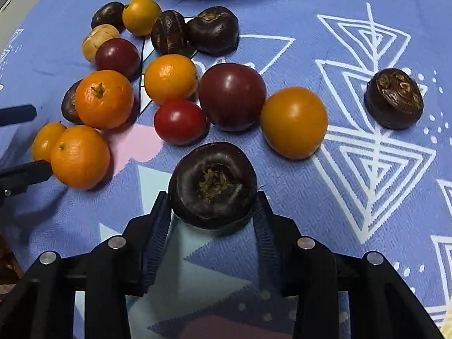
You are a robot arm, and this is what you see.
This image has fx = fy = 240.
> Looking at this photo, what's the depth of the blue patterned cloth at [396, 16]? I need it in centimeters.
14.7 centimeters
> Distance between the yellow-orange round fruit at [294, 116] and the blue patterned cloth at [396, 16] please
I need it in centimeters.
16.2 centimeters
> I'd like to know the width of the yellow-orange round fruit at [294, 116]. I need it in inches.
1.4 inches
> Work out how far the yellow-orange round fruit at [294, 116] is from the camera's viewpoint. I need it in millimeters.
111 millimeters
